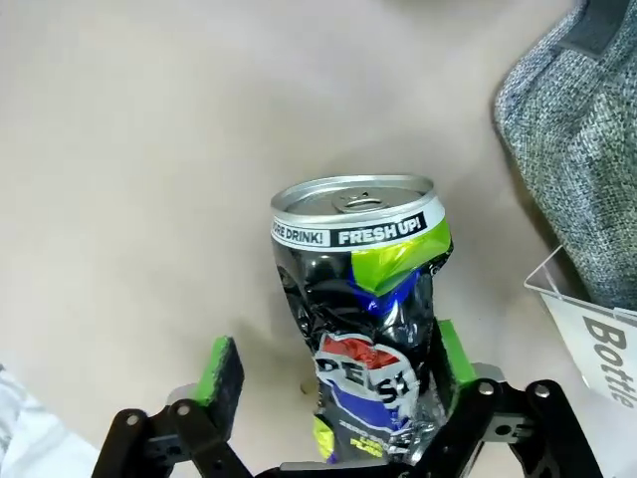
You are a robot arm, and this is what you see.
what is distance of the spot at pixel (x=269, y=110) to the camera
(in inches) It's about 5.1 in away.
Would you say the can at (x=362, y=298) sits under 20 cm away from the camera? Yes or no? yes
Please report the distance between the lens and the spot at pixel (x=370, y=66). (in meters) Maybe 0.122 m.
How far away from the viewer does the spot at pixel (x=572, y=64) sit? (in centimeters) It's roughly 8.6 cm from the lens.
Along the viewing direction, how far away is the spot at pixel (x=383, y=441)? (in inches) I'd say 4.8 in.
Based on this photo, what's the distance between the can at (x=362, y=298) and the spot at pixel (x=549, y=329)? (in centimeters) About 13.2 cm, straight-line.
